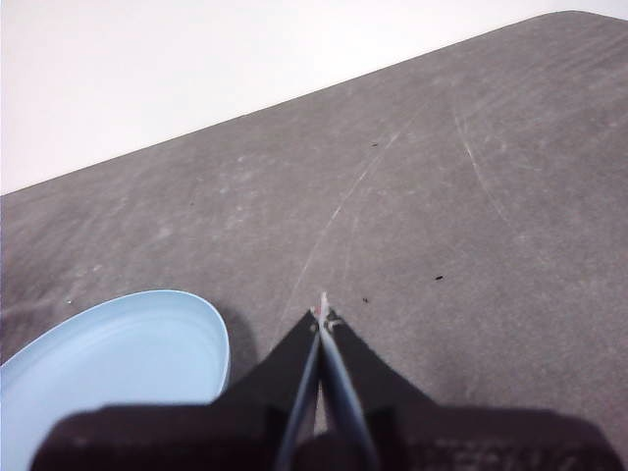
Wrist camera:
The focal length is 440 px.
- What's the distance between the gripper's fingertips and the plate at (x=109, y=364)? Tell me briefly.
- 25.2 centimeters away.
